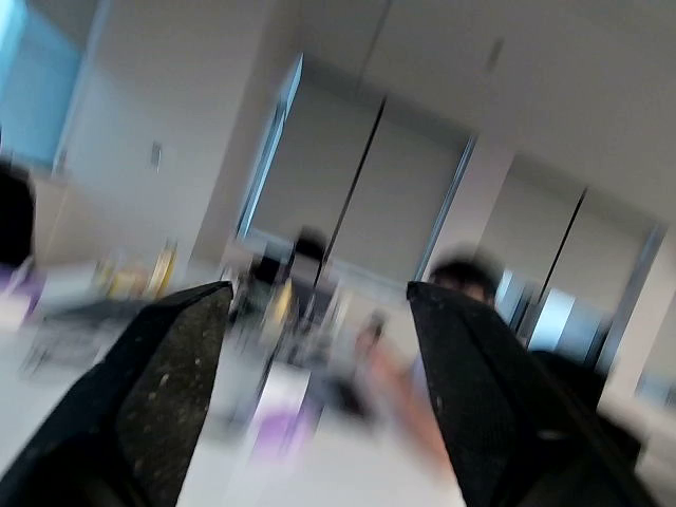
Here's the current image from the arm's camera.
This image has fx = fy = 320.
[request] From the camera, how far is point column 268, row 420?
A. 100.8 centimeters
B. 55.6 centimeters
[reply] B
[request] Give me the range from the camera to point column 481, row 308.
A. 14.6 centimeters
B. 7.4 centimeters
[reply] B
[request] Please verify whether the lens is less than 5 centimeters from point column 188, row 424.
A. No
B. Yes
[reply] A
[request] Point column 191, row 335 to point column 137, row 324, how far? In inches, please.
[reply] 0.5 inches
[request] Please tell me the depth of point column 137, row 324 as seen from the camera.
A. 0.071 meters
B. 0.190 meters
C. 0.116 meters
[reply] A
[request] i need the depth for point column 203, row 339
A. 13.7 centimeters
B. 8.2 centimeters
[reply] B
